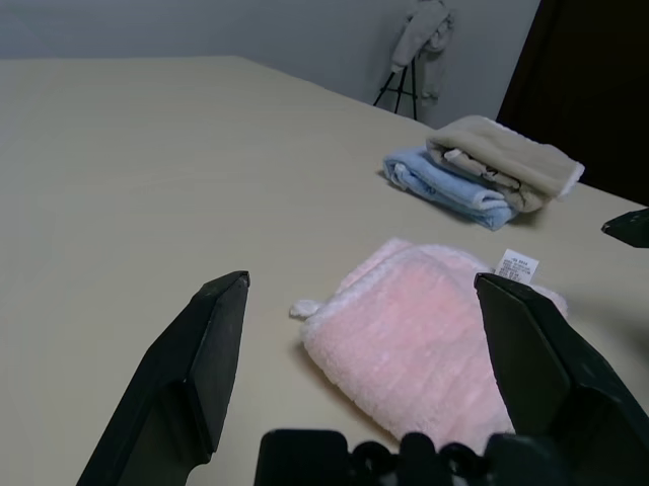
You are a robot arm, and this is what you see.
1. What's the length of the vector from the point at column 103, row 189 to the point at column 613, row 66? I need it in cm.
Around 193.3 centimetres, point to point.
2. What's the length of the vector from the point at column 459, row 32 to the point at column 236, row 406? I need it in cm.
Around 241.1 centimetres, point to point.
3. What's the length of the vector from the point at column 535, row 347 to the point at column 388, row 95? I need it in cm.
Around 247.2 centimetres, point to point.
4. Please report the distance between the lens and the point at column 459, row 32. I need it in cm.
Maybe 213.5 centimetres.
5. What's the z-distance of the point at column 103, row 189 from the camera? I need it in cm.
It's about 41.4 centimetres away.
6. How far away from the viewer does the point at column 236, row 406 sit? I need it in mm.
Approximately 227 millimetres.
